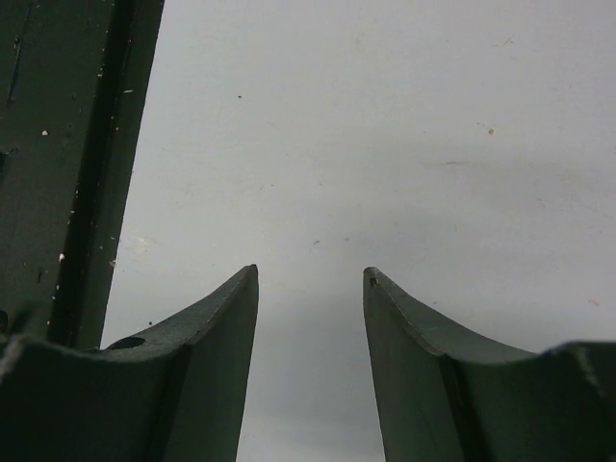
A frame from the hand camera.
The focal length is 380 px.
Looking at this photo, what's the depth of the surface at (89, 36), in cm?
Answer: about 27.4 cm
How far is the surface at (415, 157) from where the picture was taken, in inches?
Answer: about 10.3 in
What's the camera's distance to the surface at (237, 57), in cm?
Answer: about 27.4 cm
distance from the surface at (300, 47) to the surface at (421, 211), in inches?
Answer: about 5.8 in
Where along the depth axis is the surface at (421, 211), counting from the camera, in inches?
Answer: about 10.1 in
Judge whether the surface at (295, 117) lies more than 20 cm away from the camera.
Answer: yes
